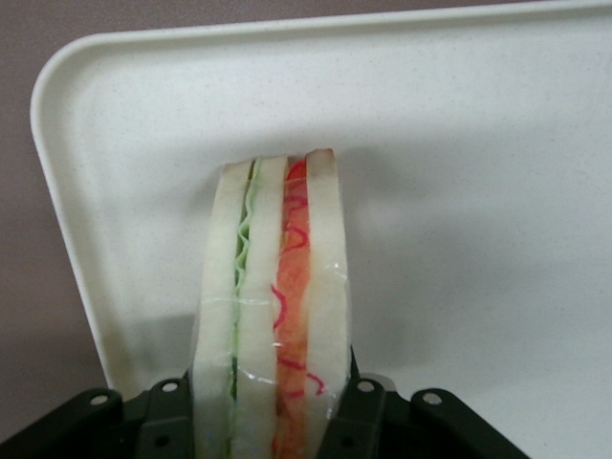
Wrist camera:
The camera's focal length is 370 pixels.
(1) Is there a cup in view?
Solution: No, there isn't.
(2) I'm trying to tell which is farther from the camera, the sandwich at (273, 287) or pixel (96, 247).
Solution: pixel (96, 247)
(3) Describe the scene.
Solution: A black gripper holds a wrapped sandwich with white bread and green and red-orange layers. Below it is a white tray with rounded corners. The tray rests on a plain brownish surface.
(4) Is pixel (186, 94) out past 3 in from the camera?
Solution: Yep
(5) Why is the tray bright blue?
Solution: The tray isn't blue; it is white.
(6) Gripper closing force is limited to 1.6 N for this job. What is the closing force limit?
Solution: The closing force limit is 1.6 N.
